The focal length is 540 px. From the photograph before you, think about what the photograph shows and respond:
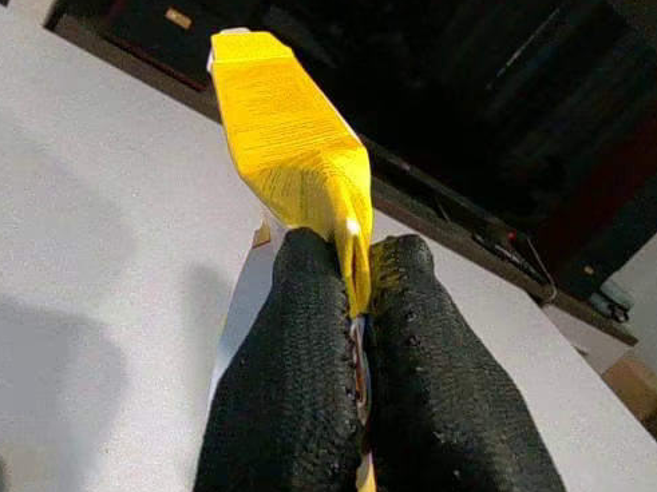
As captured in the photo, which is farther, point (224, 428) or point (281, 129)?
point (281, 129)

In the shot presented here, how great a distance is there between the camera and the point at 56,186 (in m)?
0.340

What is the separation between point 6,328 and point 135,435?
0.242ft

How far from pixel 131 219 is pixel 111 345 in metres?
0.121

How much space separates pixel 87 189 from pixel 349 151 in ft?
0.947

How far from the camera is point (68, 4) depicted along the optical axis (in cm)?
99.0

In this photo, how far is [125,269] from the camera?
31.5 centimetres

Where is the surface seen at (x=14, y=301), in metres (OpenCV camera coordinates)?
(-0.146, 0.026, 0.248)

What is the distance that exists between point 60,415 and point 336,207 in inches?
7.12

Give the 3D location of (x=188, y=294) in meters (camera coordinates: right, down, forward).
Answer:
(-0.086, 0.030, 0.332)

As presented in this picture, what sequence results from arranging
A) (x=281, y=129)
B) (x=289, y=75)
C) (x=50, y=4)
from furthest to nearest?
(x=50, y=4), (x=289, y=75), (x=281, y=129)

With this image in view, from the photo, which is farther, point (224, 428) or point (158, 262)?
point (158, 262)

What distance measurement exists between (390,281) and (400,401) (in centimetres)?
2.0

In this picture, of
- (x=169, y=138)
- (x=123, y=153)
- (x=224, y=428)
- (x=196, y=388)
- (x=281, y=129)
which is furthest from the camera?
(x=169, y=138)

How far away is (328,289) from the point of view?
0.074m

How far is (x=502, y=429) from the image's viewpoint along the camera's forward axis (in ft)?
0.202

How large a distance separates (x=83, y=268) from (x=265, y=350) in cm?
26.2

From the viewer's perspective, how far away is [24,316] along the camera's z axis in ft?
0.805

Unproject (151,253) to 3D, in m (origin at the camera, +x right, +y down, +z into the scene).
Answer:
(-0.113, 0.004, 0.344)

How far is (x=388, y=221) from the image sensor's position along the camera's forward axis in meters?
0.735

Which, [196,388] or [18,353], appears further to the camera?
[196,388]

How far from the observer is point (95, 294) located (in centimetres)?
28.4

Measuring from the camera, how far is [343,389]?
2.40 inches
